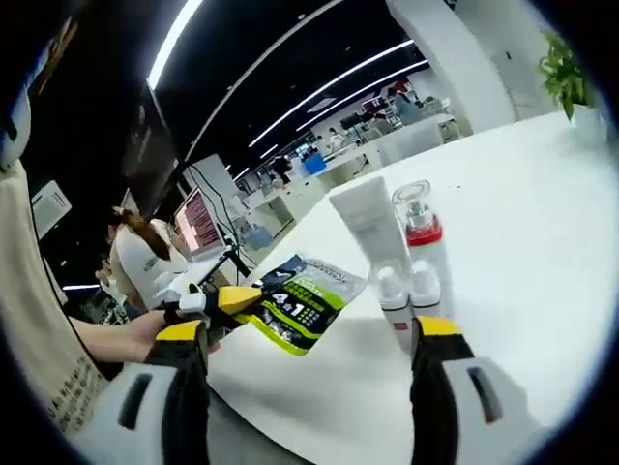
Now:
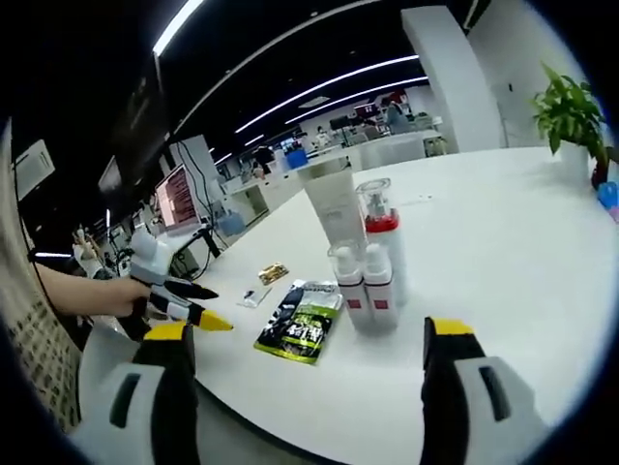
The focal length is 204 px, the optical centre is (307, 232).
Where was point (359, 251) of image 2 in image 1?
[403, 272]
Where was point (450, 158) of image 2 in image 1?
[467, 141]
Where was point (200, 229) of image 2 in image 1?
[225, 251]
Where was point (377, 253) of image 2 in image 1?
[424, 272]
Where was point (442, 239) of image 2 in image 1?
[480, 234]
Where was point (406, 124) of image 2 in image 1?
[416, 112]
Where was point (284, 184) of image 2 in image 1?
[306, 191]
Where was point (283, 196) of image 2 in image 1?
[307, 203]
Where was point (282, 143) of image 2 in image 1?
[298, 150]
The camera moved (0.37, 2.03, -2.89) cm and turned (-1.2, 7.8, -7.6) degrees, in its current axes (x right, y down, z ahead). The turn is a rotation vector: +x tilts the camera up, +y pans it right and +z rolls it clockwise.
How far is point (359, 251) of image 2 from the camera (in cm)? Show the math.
Match in image 1: (403, 272)
Lens distortion: too large to triangulate
Estimated depth ≈ 20.5 cm
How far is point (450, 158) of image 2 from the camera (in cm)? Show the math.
Match in image 1: (467, 141)
Lens distortion: too large to triangulate
Estimated depth ≈ 76.1 cm
